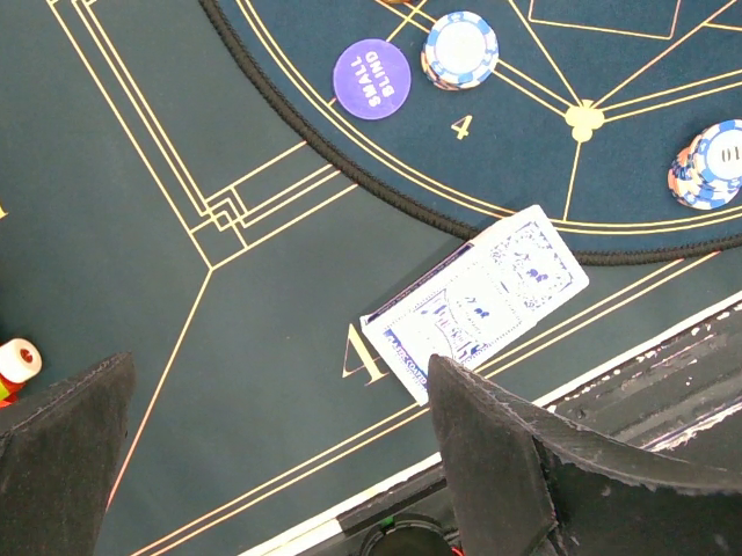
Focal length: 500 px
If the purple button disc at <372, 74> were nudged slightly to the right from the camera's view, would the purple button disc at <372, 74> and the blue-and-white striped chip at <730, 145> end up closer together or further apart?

Closer together.

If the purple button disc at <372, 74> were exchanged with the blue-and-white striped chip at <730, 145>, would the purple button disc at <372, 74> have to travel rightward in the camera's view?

Yes.

